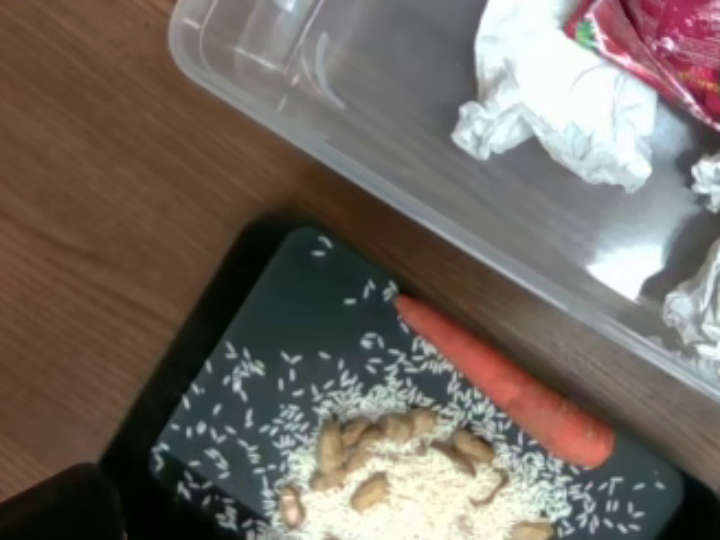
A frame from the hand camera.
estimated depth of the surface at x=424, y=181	363 millimeters
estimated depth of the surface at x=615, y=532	359 millimeters
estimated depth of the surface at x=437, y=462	372 millimeters
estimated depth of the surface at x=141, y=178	397 millimeters
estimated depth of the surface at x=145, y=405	404 millimeters
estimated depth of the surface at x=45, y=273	412 millimeters
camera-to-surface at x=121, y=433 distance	407 millimeters
